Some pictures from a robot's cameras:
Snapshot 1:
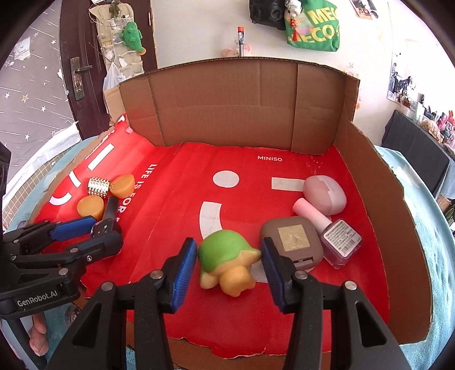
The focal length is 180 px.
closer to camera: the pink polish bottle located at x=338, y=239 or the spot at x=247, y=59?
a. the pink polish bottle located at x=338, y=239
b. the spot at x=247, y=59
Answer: a
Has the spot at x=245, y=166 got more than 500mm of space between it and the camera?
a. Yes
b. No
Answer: b
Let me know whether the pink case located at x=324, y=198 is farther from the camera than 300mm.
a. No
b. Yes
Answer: a
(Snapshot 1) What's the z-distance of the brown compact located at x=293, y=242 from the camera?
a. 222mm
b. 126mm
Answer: b
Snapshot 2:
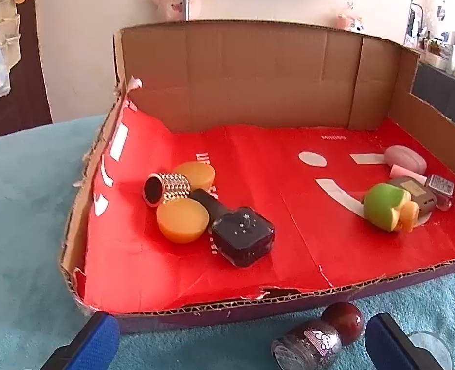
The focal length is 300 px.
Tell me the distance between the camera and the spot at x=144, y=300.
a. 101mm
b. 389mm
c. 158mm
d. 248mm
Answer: c
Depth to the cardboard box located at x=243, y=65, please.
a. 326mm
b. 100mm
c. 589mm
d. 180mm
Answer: a
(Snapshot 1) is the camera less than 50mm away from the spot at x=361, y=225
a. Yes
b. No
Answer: b
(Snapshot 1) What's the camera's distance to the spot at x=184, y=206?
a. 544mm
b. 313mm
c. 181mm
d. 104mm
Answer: c
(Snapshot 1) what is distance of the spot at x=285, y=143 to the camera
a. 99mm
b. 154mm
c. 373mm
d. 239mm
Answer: d
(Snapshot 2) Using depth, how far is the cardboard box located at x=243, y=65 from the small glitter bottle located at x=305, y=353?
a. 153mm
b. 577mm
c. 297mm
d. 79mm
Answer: c
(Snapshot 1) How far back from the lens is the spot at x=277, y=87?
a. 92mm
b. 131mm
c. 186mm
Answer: c
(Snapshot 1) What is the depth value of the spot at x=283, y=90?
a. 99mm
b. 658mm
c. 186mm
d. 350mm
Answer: c
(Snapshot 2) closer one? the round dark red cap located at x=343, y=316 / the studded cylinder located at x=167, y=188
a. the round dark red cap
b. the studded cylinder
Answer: a
